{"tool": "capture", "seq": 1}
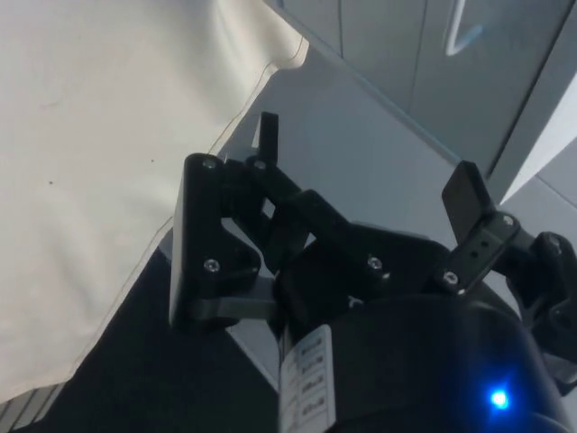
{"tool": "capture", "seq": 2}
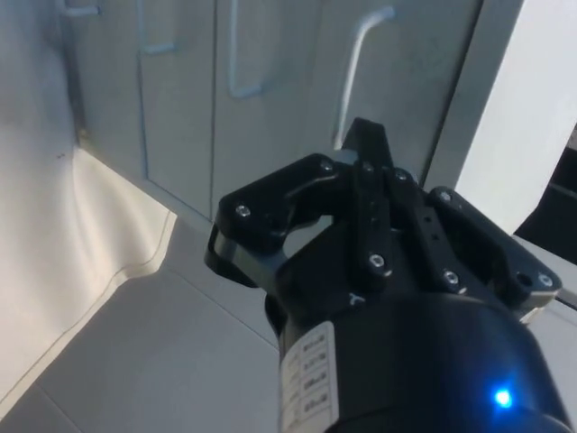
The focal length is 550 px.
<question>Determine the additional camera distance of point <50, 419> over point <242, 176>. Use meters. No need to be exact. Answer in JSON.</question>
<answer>{"answer_m": 0.89}</answer>
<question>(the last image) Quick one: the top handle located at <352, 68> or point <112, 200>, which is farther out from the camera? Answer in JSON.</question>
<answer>{"answer": "point <112, 200>"}</answer>
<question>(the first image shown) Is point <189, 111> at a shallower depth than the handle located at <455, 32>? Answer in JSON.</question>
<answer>{"answer": false}</answer>
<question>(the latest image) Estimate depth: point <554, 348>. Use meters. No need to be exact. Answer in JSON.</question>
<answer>{"answer_m": 1.12}</answer>
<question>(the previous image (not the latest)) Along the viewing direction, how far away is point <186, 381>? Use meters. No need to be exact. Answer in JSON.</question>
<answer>{"answer_m": 1.27}</answer>
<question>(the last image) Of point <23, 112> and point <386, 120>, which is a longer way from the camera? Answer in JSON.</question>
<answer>{"answer": "point <23, 112>"}</answer>
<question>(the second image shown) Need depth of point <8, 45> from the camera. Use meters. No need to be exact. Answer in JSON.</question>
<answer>{"answer_m": 0.41}</answer>
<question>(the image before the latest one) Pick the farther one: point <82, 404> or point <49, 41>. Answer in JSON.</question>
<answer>{"answer": "point <82, 404>"}</answer>
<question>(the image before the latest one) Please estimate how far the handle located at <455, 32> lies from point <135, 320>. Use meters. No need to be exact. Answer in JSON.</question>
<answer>{"answer_m": 1.10}</answer>
